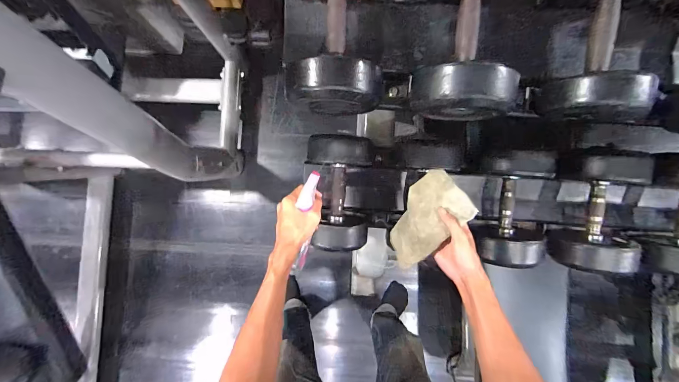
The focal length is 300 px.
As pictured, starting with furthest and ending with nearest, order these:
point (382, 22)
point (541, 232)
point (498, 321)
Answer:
point (541, 232)
point (382, 22)
point (498, 321)

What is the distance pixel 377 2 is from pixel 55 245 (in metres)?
1.718

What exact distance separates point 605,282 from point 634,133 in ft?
3.343

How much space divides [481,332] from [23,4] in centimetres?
144.6

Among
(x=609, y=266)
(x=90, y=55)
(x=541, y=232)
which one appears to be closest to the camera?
(x=609, y=266)

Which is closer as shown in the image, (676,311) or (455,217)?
(455,217)

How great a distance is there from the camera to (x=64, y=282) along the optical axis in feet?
4.541

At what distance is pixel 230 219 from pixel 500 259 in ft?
3.703

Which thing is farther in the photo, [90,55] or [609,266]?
[90,55]

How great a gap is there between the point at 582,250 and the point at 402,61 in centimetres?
61.3

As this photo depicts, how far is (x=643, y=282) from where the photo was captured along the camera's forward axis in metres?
1.266

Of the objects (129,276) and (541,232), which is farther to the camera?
(129,276)

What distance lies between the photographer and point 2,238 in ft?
2.947

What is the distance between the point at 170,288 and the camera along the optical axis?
138.0cm

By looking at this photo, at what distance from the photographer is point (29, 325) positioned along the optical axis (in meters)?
1.014

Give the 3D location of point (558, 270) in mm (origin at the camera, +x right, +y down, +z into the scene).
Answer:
(655, 236, 888)

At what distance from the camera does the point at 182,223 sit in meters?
1.410

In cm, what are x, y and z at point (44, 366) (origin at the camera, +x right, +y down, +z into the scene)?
(-106.1, 63.0, 106.9)

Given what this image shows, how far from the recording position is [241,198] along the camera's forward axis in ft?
4.581

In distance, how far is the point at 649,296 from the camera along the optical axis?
126.4 centimetres

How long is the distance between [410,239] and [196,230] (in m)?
1.170

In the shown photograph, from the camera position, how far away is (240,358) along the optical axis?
386 mm

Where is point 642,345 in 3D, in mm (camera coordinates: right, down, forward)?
(1319, 670, 1293)
